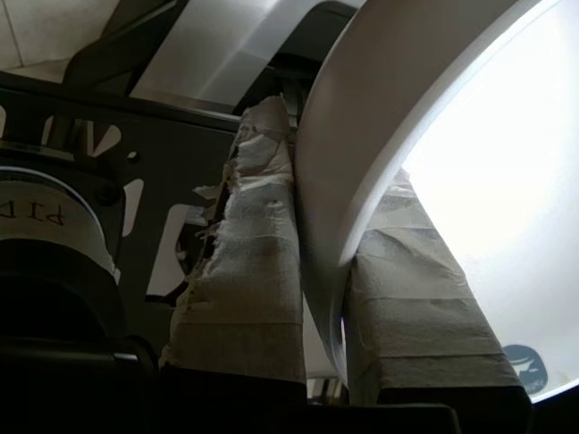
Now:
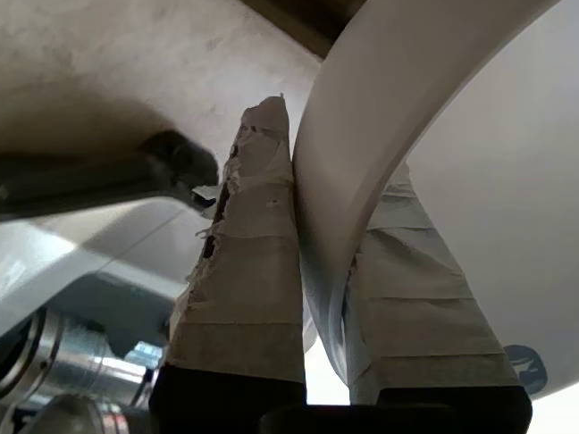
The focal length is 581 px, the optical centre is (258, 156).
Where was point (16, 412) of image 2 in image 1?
hidden
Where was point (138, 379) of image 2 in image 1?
hidden
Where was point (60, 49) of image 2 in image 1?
out of view
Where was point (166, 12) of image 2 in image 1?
out of view
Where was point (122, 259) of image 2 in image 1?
out of view
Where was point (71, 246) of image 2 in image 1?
out of view
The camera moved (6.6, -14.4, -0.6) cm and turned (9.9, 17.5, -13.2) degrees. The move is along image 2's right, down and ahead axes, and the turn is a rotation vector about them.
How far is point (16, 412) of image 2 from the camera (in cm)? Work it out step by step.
Same point in image 1: hidden, so can't triangulate
Estimated depth ~ 58.1 cm
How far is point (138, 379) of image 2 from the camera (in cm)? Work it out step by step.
Same point in image 1: hidden, so can't triangulate
Estimated depth ~ 63.4 cm
